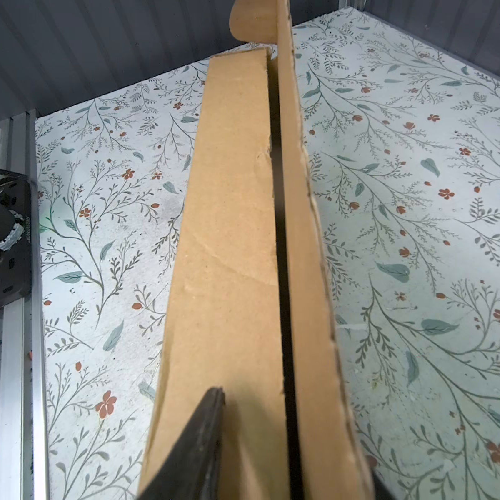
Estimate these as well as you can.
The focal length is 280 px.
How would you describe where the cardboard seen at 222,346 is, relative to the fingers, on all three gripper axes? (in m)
0.017 metres left, 0.003 metres up, 0.021 metres forward.
